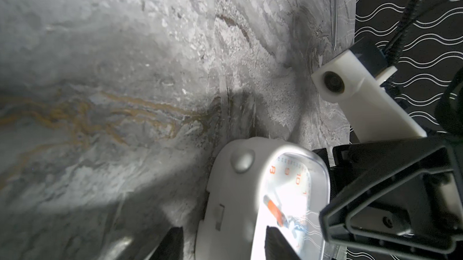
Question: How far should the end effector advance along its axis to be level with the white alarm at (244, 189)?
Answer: 1.1 cm

